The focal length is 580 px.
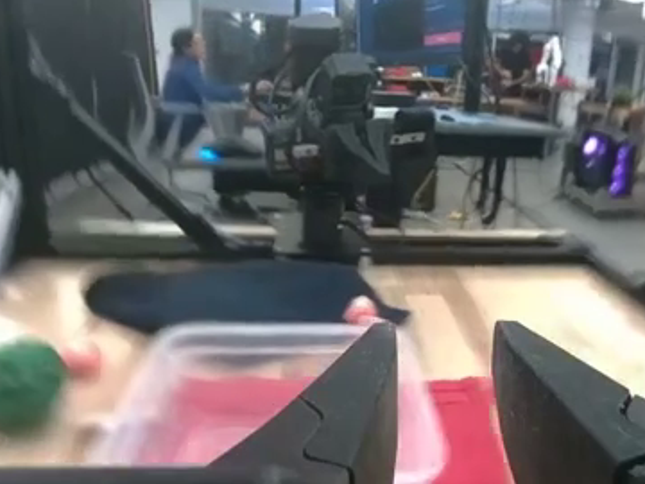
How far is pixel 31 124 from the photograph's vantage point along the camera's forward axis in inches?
28.28

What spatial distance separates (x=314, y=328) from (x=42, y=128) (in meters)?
0.488

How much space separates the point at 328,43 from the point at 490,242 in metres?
0.367

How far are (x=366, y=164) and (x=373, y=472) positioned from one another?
20.33 inches

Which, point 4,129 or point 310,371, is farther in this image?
point 4,129

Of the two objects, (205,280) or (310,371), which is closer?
(310,371)

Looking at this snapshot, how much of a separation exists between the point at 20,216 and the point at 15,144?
0.086m

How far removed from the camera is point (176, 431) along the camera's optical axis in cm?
39.4

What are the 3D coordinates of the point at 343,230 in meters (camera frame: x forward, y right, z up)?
(0.744, 0.029, 0.015)

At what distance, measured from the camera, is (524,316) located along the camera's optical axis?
60.1cm

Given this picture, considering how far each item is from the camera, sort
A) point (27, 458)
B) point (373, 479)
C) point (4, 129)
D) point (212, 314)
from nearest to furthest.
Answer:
point (373, 479) < point (27, 458) < point (212, 314) < point (4, 129)

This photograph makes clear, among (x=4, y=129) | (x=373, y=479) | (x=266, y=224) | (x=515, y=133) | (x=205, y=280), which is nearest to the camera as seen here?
(x=373, y=479)

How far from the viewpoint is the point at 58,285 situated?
2.219 ft

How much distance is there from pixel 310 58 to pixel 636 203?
4.069 m

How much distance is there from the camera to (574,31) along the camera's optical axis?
3876 millimetres

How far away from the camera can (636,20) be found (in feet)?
12.447

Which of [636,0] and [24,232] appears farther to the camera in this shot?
[636,0]

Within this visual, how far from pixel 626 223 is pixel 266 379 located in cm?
379.9

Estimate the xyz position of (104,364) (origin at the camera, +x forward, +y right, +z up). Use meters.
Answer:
(0.506, -0.179, -0.102)

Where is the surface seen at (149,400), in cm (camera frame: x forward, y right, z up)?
(34.7, -9.8, -9.1)

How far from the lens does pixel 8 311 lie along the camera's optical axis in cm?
60.8

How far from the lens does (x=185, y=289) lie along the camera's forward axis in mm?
618

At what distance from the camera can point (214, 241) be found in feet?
2.489
